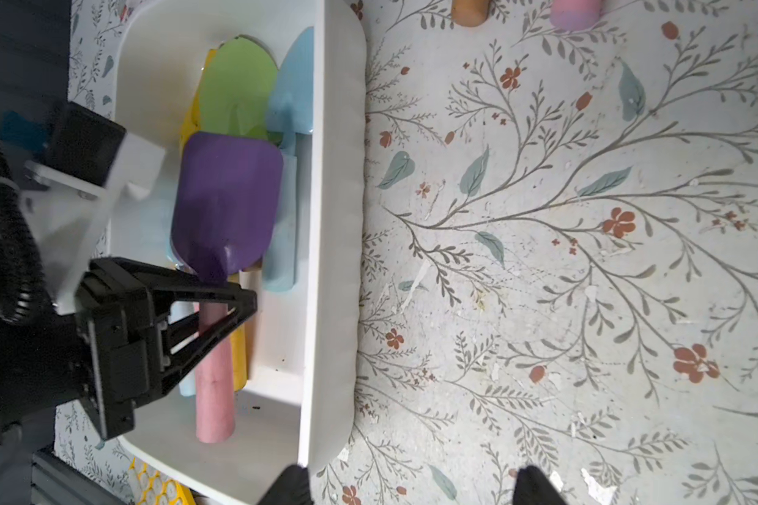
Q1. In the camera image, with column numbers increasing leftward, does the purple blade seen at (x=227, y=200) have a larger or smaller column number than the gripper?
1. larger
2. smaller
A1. 1

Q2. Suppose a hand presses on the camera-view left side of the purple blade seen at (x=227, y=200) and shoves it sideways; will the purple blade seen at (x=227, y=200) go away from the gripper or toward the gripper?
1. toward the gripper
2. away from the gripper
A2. 1

